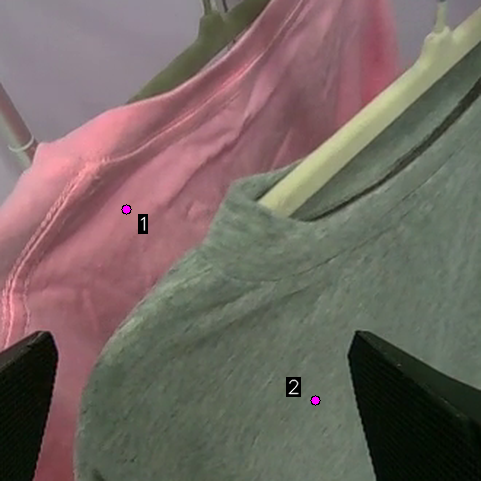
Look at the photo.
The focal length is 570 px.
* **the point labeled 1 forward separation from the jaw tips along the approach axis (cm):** 8
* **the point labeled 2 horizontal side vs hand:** right
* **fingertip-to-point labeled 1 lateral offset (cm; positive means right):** -3
